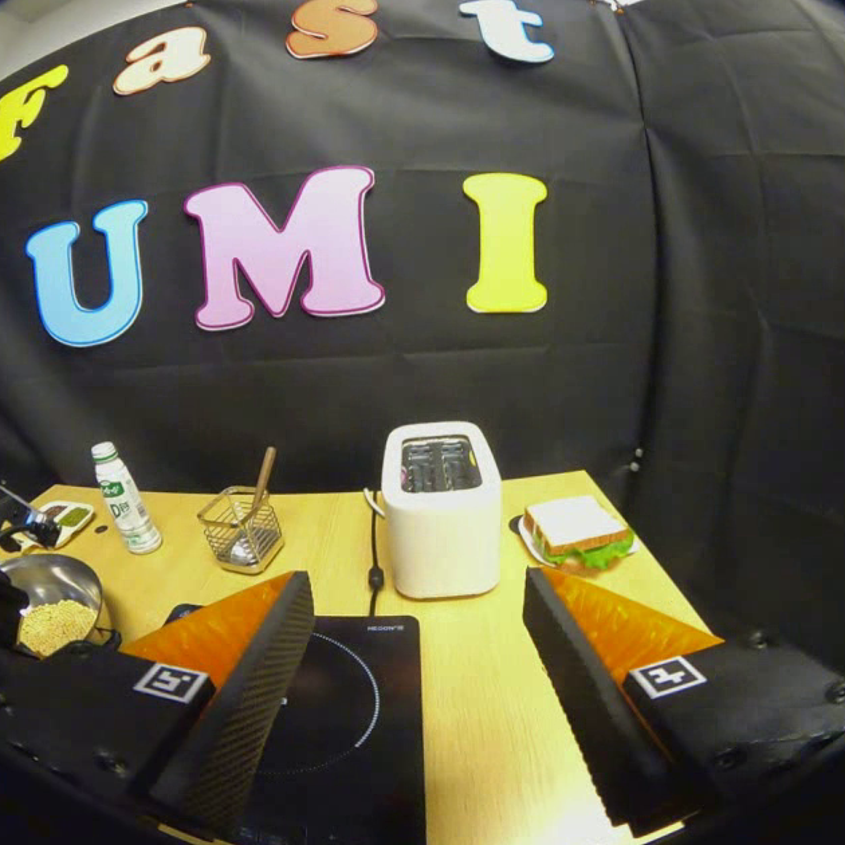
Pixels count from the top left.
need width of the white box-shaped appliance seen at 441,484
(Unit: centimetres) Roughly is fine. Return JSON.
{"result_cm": 11}
